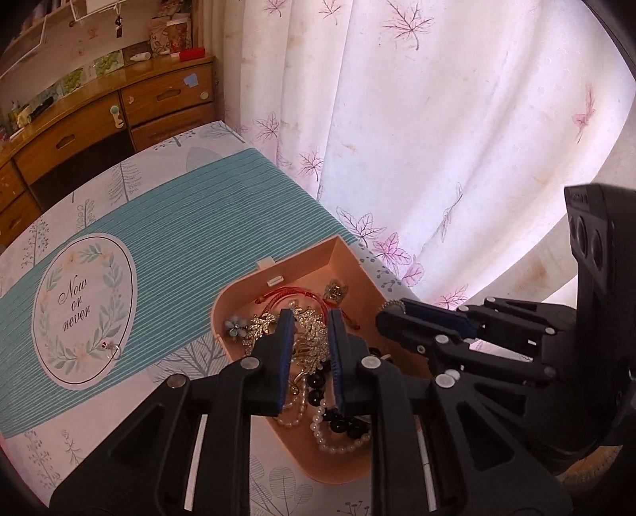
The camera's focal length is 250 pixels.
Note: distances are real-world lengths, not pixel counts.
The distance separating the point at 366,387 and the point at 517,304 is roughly 134 millimetres.
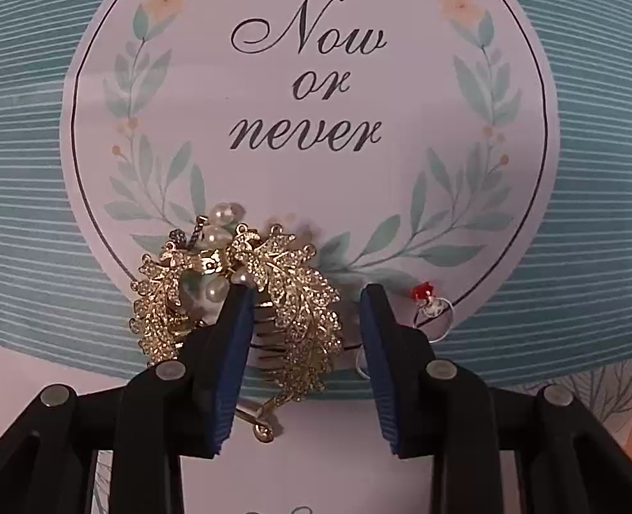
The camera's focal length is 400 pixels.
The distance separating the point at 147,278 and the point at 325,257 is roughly 63 millimetres.
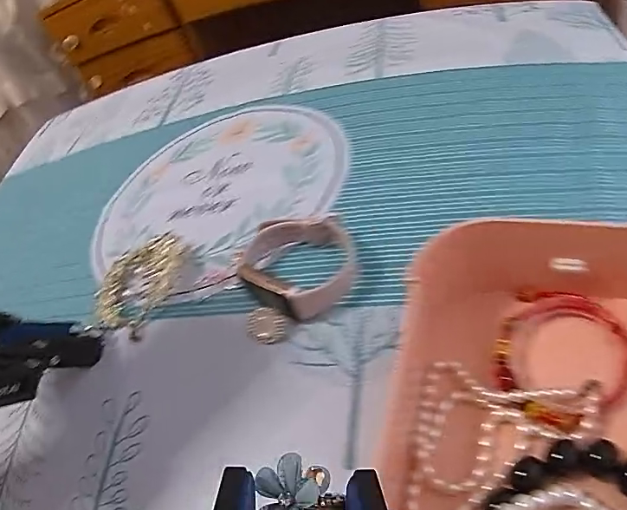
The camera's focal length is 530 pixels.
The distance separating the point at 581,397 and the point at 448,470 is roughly 66 millimetres.
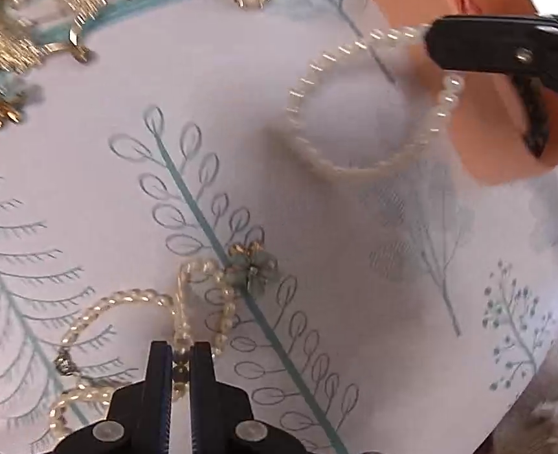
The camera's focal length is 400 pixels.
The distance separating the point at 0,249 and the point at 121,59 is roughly 99 millimetres.
